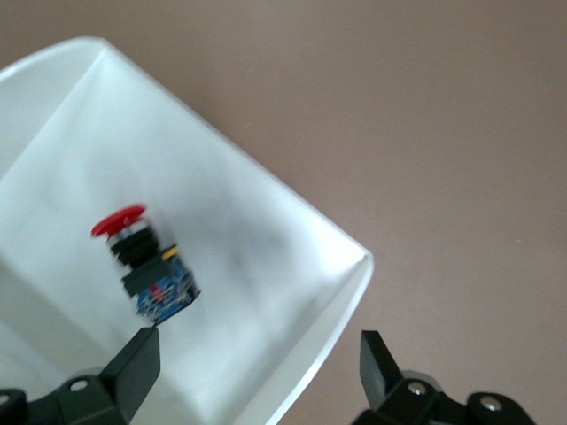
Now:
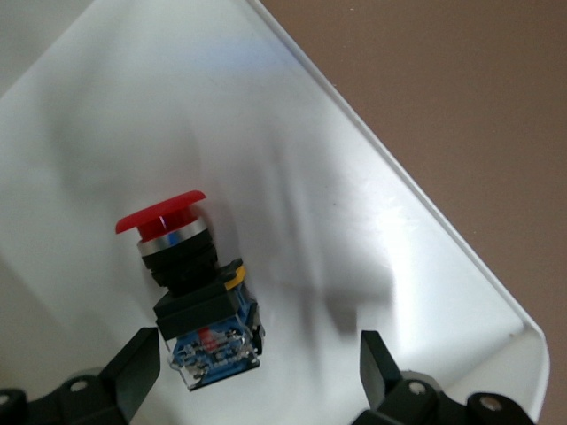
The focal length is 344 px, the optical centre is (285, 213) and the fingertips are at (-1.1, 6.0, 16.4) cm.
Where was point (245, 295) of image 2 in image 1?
[181, 264]
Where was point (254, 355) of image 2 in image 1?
[188, 297]
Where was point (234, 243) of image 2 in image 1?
[171, 235]
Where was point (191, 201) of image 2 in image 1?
[137, 211]
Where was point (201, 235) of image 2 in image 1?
[145, 230]
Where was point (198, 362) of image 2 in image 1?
[154, 308]
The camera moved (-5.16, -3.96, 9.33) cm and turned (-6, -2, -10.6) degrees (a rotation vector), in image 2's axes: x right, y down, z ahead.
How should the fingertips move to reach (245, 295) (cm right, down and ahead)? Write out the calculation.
Same point in image 1: (181, 264)
Lens distortion: small
With the camera's turn undone = (181, 264) rotated by (6, 2, 10.6) degrees = (190, 209)
Shift in y = 209 - 295 = -86 px
Pixels from centre = 209 - 213 = -4 px
Depth = (focal length * move down - pixels from centre * move ahead) / shift = (344 * (-3.96) - (-4) * 9.33) / (-86) = (-1362.24 - (-37.32)) / (-86) = -1324.92 / (-86) = 15.4 cm
Right of the camera = (x - centre x) * depth / focal length = (245 - 285) * 15.4 / 344 = -1.8 cm
Down from the camera = (y - centre y) * depth / focal length = (295 - 213) * 15.4 / 344 = 3.7 cm
Offset = (right, down, depth) - fingertips = (-1.8, 3.7, 15.4) - (-1.1, 6.0, 16.4) = (-0.7, -2.3, -1.0) cm
Is that point where the fingertips would close? no
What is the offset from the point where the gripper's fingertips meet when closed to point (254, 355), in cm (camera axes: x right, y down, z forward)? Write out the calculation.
Same point in image 1: (188, 297)
Lens distortion: small
With the camera's turn undone = (188, 297) rotated by (6, 2, 10.6) degrees = (192, 242)
Shift in y = 242 - 355 = -113 px
Pixels from centre = 242 - 213 = 29 px
Depth = (focal length * move down - pixels from centre * move ahead) / shift = (344 * (-3.96) - 29 * 9.33) / (-113) = (-1362.24 - 270.57) / (-113) = -1632.81 / (-113) = 14.4 cm
Right of the camera = (x - centre x) * depth / focal length = (254 - 285) * 14.4 / 344 = -1.3 cm
Down from the camera = (y - centre y) * depth / focal length = (355 - 213) * 14.4 / 344 = 5.9 cm
Offset = (right, down, depth) - fingertips = (-1.3, 5.9, 14.4) - (-1.1, 6.0, 16.4) = (-0.2, -0.1, -2.0) cm
Is that point where the fingertips would close? yes
